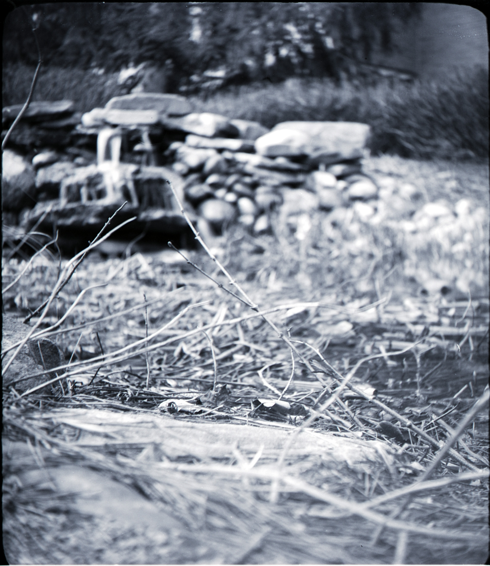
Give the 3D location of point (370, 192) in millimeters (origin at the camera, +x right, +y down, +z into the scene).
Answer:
(630, -455, 2314)

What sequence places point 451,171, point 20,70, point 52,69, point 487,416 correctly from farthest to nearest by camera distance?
1. point 451,171
2. point 52,69
3. point 20,70
4. point 487,416

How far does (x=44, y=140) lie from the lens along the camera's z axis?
1.83 metres

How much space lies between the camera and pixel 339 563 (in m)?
0.36

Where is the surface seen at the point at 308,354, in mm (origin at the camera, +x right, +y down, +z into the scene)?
(126, 142, 917)

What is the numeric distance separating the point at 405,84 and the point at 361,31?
0.50 meters

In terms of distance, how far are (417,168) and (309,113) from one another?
0.65m

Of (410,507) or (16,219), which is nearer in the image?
(410,507)

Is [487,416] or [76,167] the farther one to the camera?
[76,167]

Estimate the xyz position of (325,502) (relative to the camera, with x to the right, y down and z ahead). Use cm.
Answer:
(7, 19, 39)

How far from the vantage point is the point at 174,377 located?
72 centimetres

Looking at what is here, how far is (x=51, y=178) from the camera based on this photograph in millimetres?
1810

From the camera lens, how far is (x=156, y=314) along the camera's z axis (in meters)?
1.16

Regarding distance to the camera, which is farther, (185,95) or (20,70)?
(185,95)

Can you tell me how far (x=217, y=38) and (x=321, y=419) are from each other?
5.03 feet

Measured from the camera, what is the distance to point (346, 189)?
7.78 feet

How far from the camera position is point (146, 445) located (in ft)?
1.42

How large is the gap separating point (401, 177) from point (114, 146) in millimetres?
1488

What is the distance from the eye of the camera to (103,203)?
178 cm

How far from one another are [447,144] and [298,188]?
30.8 inches

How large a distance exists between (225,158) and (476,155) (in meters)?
1.21

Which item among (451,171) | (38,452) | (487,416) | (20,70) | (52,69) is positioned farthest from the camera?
(451,171)

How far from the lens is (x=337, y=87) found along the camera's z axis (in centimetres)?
225
